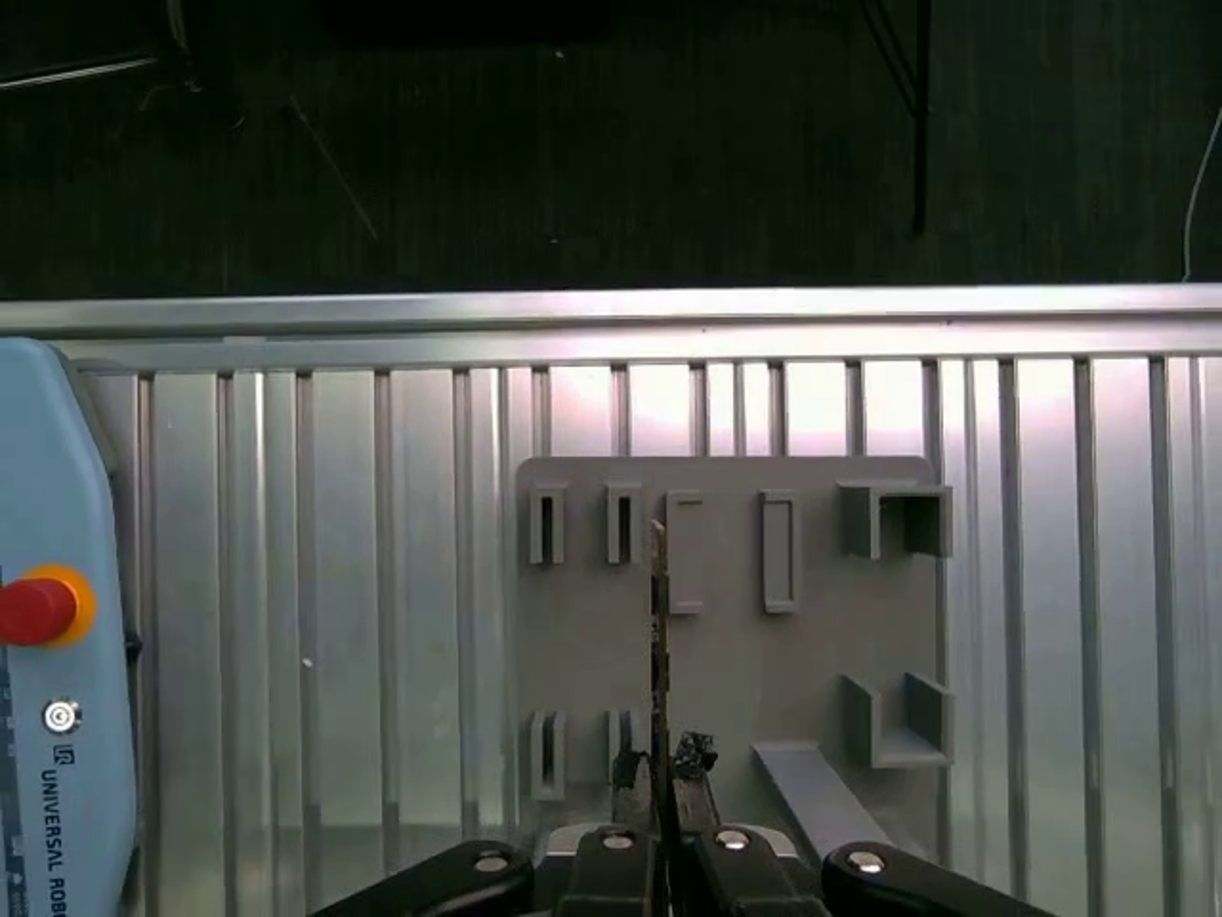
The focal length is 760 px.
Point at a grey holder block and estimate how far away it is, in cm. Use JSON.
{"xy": [909, 507], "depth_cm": 37.0}
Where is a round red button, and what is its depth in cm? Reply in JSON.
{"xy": [35, 606], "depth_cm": 31.8}
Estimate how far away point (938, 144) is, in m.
1.206
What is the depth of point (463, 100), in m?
1.196
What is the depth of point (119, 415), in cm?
37.3
